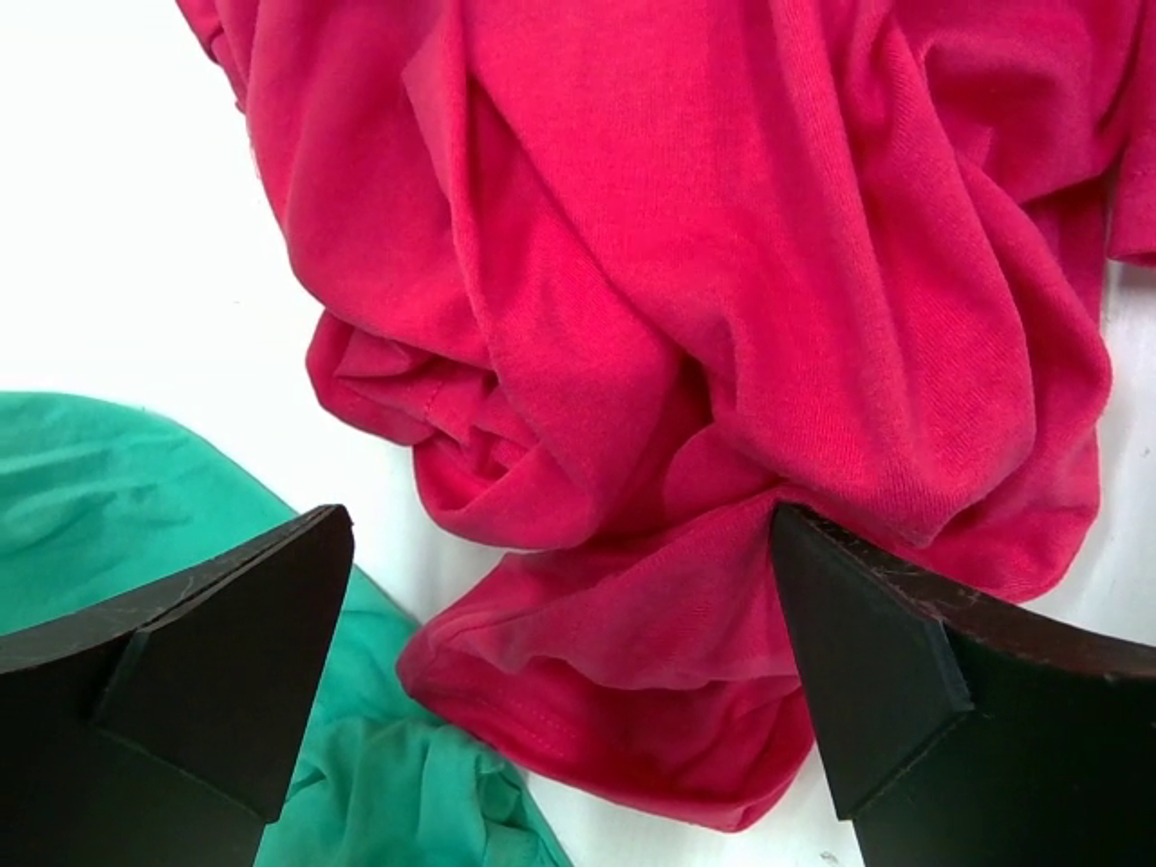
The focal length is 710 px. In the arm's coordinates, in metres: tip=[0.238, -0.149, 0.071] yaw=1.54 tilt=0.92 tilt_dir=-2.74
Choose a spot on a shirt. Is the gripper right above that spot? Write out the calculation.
Shirt: pixel (723, 362)
Going straight down, the gripper lands at: (555, 520)
Offset right in the picture: about 0.037 m
Offset up in the picture: about 0.033 m
Picture right, in the arm's axes = (cos(yaw), sin(yaw)) = (cos(1.54), sin(1.54)) = (0.031, 1.000)
Picture up, in the arm's axes = (-sin(yaw), cos(yaw)) = (-1.000, 0.031)
Move = offset right * picture right + offset up * picture up = 0.037 * (0.031, 1.000) + 0.033 * (-1.000, 0.031) = (-0.032, 0.038) m
Target = tip + move = (0.238, -0.149) + (-0.032, 0.038) = (0.206, -0.111) m
Length of the move = sqrt((-0.032)^2 + 0.038^2) = 0.050 m
Lined up (within 0.02 m)? 0.050 >= 0.02, so no
